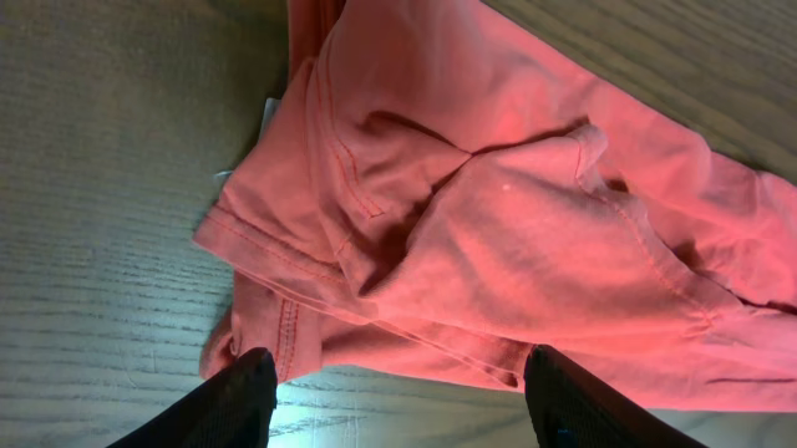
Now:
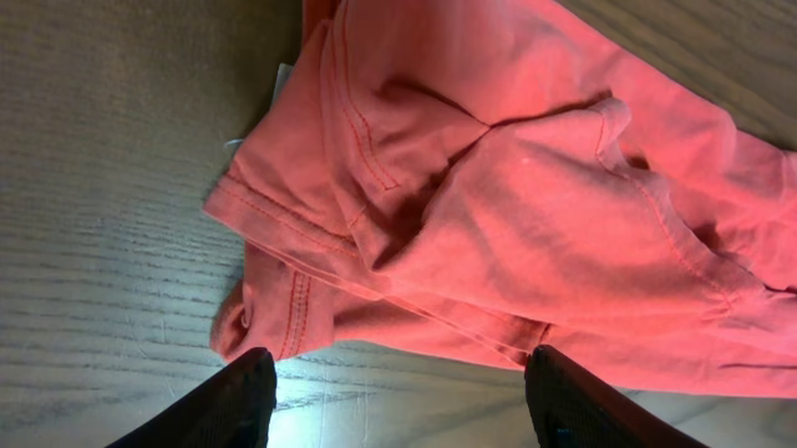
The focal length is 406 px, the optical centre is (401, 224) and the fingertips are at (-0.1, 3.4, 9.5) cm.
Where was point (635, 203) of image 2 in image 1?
[614, 225]
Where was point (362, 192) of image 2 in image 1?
[348, 220]
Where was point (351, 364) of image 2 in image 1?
[341, 388]
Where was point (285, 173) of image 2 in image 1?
[273, 203]
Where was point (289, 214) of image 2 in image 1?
[277, 243]
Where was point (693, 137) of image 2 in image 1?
[669, 160]
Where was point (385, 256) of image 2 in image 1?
[371, 283]
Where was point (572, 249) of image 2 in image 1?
[554, 271]
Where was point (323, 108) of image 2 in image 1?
[309, 141]
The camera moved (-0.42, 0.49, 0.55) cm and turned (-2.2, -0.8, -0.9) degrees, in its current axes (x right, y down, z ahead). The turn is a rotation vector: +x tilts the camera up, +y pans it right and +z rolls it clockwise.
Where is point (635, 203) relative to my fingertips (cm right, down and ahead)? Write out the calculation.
In image 1: (614, 225)
Lens distortion: small
With the camera's turn undone = (614, 225) rotated by (2.2, 0.8, 0.9) degrees = (621, 213)
Shift in x = 621 - 635 = -14 px
Pixels from centre = 621 - 401 = 220 px
Depth = (focal length * move right - pixels from centre * move ahead) / shift = (406 * (-0.42) - 220 * 0.55) / (-14) = (-170.52 - 121) / (-14) = -291.52 / (-14) = 20.8 cm
Right of the camera: about 12.1 cm
Down from the camera: about -1.1 cm
Offset = (right, down, depth) - fingertips = (12.1, -1.1, 20.8) - (-0.1, 3.4, 9.5) = (12.2, -4.5, 11.3) cm
Would closing now pinch that exact spot? no
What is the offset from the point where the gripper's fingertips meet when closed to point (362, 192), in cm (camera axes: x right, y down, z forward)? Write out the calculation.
In image 1: (348, 220)
Lens distortion: small
With the camera's turn undone = (348, 220) rotated by (2.2, 0.8, 0.9) degrees = (354, 204)
Shift in y = 204 - 192 = 12 px
Pixels from centre = 204 - 224 = -20 px
Depth = (focal length * move down - pixels from centre * move ahead) / shift = (406 * 0.49 - (-20) * 0.55) / 12 = (198.94 - (-11)) / 12 = 209.94 / 12 = 17.5 cm
Right of the camera = (x - centre x) * depth / focal length = (362 - 401) * 17.5 / 406 = -1.7 cm
Down from the camera = (y - centre y) * depth / focal length = (192 - 224) * 17.5 / 406 = -1.4 cm
Offset = (right, down, depth) - fingertips = (-1.7, -1.4, 17.5) - (-0.1, 3.4, 9.5) = (-1.6, -4.8, 8.0) cm
Would closing now pinch that exact spot? no
